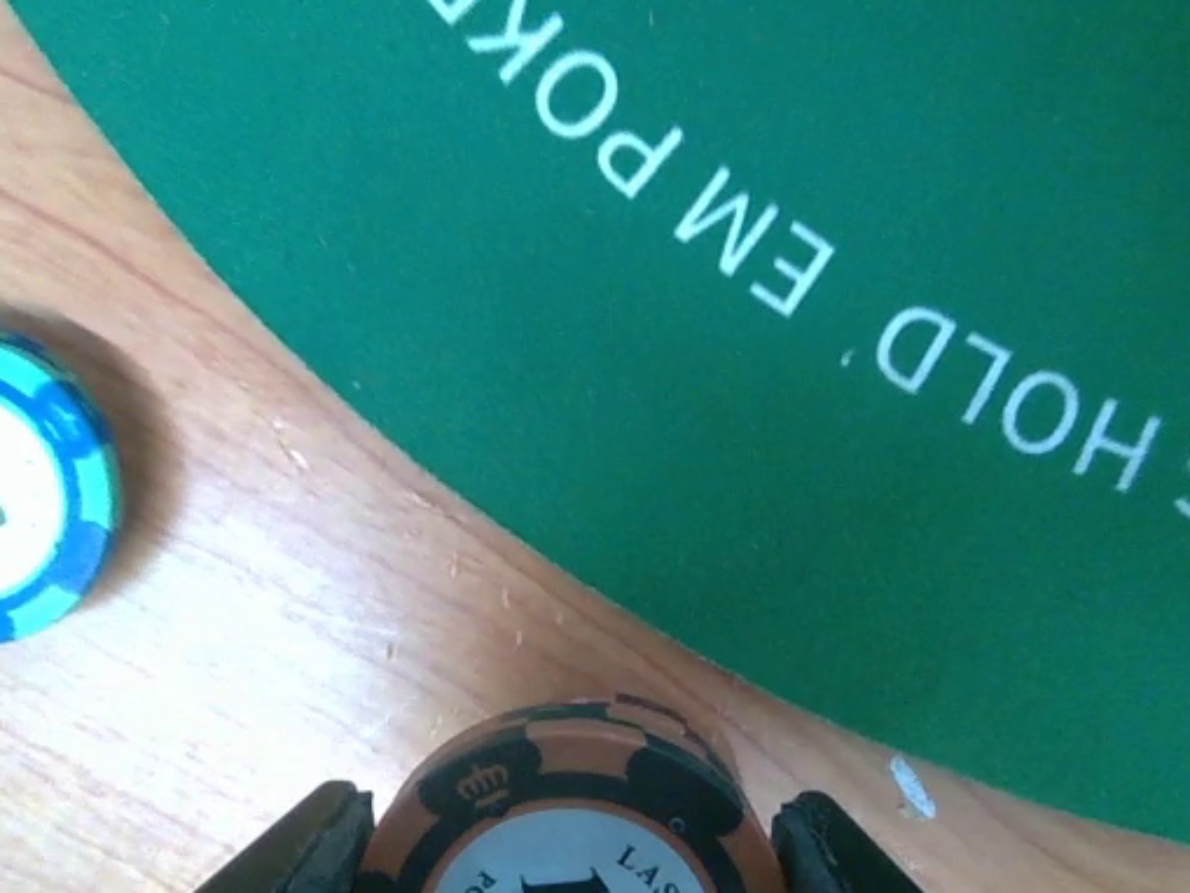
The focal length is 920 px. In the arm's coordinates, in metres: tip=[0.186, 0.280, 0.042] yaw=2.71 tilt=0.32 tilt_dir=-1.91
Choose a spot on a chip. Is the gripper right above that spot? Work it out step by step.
Chip: at (571, 887)
Where the gripper would land: (579, 841)
Error right in the picture ≈ 0.000 m
Error up in the picture ≈ 0.003 m
Picture right, in the arm's axes = (cos(yaw), sin(yaw)) = (cos(2.71), sin(2.71)) = (-0.908, 0.418)
Picture up, in the arm's axes = (-sin(yaw), cos(yaw)) = (-0.418, -0.908)
Move = error right × picture right + error up × picture up = 0.000 × (-0.908, 0.418) + 0.003 × (-0.418, -0.908) = (-0.001, -0.003) m
Target = tip + move = (0.186, 0.280) + (-0.001, -0.003) = (0.185, 0.277) m
Distance to move = √((-0.001)² + (-0.003)²) = 0.003 m
Lined up (within 0.02 m)? 0.003 < 0.02, so yes
